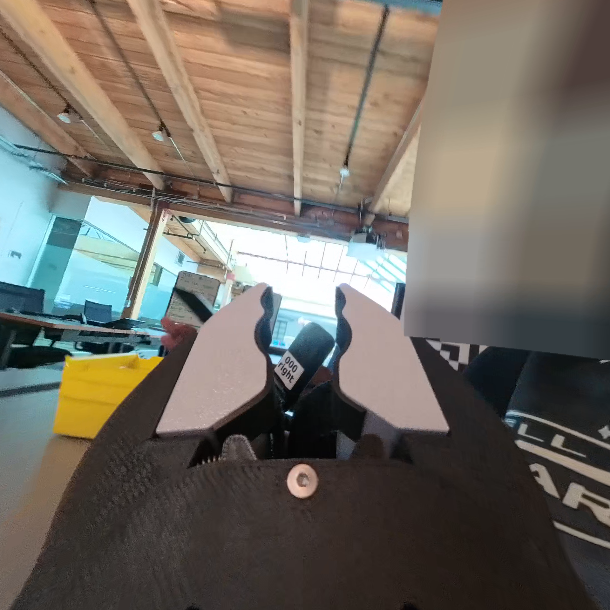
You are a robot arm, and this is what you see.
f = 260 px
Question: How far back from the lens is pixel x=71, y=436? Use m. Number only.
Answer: 0.360

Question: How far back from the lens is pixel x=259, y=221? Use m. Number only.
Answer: 4.614

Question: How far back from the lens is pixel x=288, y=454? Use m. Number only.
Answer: 0.236

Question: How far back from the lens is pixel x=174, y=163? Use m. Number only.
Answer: 4.213

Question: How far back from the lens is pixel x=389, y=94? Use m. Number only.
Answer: 2.493

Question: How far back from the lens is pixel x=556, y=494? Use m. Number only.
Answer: 0.161

